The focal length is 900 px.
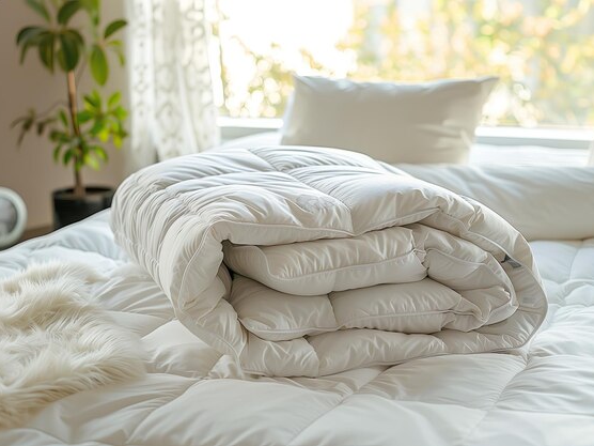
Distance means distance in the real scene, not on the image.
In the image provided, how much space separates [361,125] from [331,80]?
0.20m

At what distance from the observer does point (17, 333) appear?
1385 millimetres

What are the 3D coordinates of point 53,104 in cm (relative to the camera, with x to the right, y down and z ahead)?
(-97, -47, 359)

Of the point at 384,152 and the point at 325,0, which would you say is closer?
the point at 384,152

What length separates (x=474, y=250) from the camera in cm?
137

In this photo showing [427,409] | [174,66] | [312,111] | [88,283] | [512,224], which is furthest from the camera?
[174,66]

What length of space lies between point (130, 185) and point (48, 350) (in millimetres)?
494

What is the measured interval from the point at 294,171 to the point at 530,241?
0.75 meters

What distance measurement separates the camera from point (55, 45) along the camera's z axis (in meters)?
3.38

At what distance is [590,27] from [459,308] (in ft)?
7.04

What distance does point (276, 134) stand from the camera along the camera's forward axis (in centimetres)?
274

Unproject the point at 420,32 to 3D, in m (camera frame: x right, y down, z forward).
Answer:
(0.46, -0.71, 3.37)

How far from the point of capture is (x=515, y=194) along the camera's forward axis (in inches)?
81.7

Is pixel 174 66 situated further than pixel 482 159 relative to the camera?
Yes

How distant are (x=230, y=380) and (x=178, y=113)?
2.17m

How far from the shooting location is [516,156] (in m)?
2.54

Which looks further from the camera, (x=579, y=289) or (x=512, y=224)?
(x=512, y=224)

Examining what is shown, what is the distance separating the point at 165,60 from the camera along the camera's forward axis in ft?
10.7

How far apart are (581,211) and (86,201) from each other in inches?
70.8

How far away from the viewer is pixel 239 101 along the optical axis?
364cm

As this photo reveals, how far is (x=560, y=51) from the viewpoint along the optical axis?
3259 mm

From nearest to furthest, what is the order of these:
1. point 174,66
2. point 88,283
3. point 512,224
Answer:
point 88,283 < point 512,224 < point 174,66

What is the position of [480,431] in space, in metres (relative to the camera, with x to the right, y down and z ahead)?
(0.22, 0.25, 1.09)
